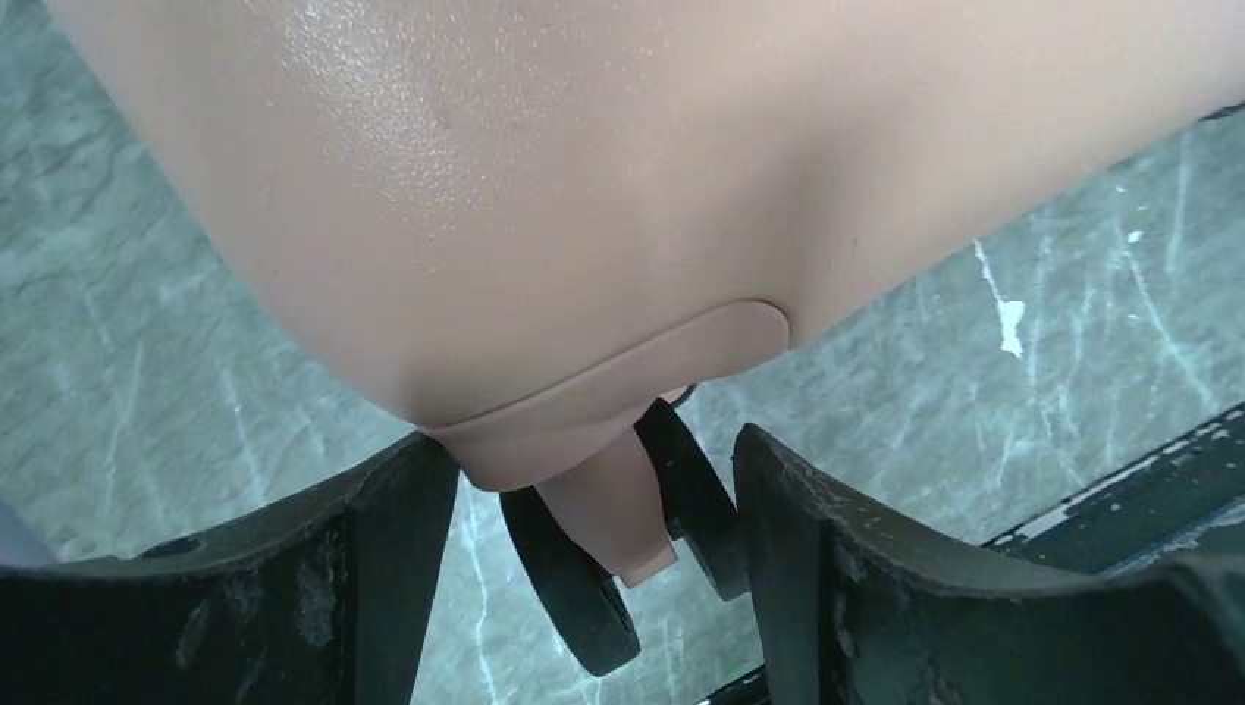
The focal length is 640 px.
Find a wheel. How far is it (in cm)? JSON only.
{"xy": [577, 591], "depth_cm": 14.7}
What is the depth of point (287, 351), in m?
0.31
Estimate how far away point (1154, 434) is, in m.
0.38
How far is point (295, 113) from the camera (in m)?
0.08
